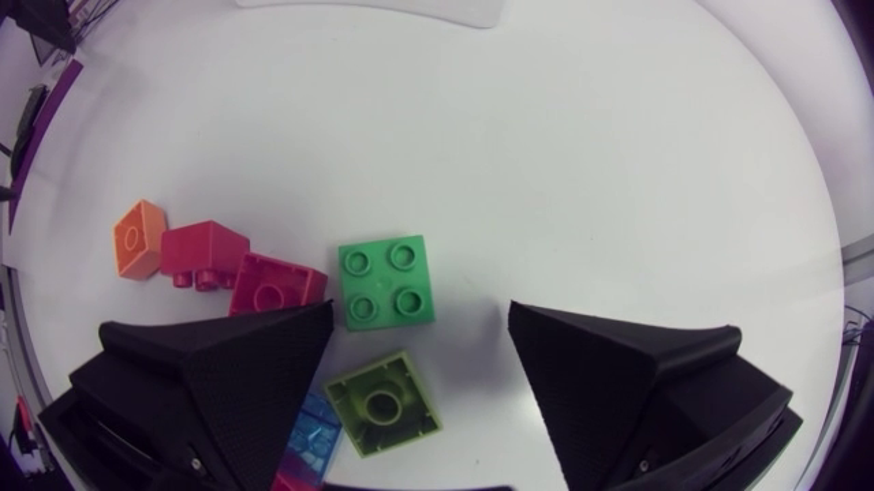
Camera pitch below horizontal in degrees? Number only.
77
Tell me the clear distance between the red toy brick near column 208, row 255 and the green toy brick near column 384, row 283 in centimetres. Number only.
4.6
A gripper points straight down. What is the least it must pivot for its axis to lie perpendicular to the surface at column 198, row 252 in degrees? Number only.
1
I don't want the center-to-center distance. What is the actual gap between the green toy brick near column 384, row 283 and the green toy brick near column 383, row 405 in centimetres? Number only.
0.9
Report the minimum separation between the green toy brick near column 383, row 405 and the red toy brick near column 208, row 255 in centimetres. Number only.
5.6
